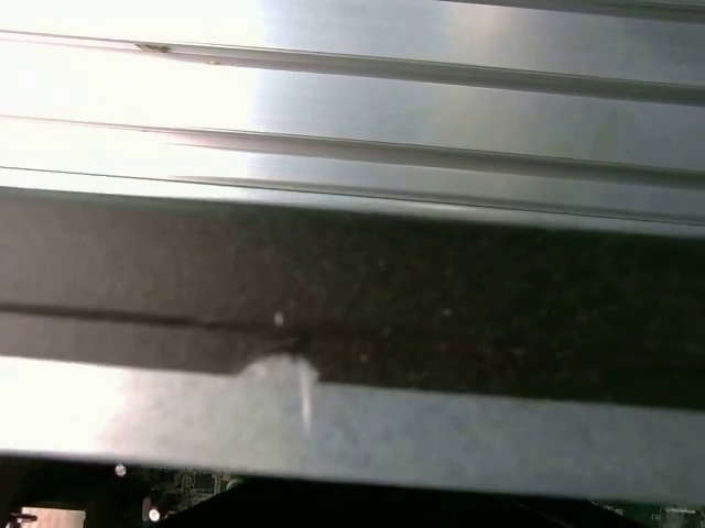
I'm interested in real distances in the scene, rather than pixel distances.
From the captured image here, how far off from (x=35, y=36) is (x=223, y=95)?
0.300 ft

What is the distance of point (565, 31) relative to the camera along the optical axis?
0.20 metres

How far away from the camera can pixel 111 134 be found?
0.687 feet

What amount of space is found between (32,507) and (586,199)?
0.26 meters

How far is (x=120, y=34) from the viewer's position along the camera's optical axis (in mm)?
202

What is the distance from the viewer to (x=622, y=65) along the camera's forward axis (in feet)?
0.66

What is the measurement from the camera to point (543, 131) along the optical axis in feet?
0.67

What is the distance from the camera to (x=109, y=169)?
216 mm

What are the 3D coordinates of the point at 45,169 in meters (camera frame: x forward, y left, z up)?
(0.216, 0.154, 0.050)

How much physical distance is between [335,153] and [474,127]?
67 mm

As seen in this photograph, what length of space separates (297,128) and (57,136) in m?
0.12

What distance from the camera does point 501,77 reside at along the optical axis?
0.20m

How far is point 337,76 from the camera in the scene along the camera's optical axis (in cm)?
20.4

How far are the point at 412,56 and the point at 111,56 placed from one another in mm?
142

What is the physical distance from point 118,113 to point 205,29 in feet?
0.19

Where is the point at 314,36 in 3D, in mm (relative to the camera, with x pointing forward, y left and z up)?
(201, 18, 109)

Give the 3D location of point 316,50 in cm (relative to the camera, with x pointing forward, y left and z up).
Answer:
(20.2, 1.7, 10.3)

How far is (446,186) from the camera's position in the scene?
8.44 inches
